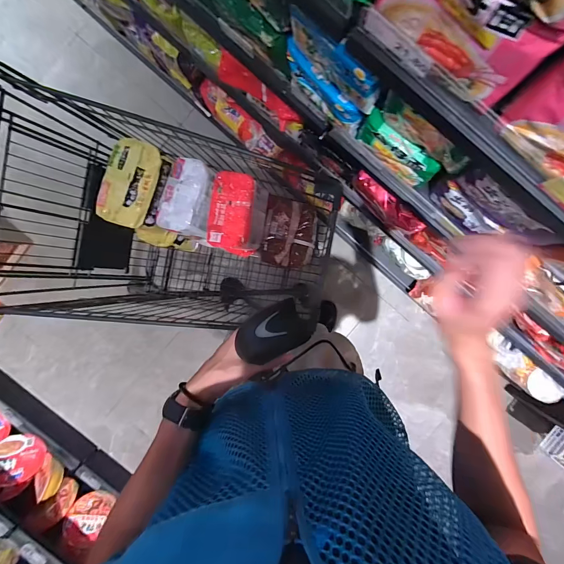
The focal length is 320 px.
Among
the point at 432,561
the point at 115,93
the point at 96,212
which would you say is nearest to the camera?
the point at 432,561

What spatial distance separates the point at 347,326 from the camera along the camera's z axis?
144.8 centimetres

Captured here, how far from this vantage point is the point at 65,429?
147.0cm

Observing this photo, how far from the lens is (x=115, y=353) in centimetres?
156.0

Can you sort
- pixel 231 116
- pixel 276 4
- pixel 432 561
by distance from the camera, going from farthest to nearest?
pixel 231 116 > pixel 276 4 > pixel 432 561

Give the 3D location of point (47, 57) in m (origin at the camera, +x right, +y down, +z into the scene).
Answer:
(-0.968, -0.937, 1.377)

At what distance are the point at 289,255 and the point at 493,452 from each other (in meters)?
0.602

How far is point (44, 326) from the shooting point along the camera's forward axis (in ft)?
4.937

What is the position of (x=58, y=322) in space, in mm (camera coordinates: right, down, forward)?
(-1005, 181, 1518)

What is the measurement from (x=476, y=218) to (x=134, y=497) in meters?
0.705

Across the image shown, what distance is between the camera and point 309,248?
35.08 inches

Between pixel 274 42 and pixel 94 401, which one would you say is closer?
pixel 274 42

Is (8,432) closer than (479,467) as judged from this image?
No

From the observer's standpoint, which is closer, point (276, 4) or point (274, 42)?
point (276, 4)

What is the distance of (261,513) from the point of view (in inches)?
10.02

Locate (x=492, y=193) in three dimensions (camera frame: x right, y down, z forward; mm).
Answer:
(320, -135, 461)

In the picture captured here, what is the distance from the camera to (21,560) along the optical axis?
1.103m

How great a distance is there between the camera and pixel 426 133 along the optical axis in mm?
487

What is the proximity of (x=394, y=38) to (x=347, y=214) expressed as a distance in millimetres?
819

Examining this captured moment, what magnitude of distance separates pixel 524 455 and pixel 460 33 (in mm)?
1784

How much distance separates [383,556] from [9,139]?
875 mm

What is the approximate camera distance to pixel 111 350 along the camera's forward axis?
1.559 m

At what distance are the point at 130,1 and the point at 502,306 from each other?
1.251 meters
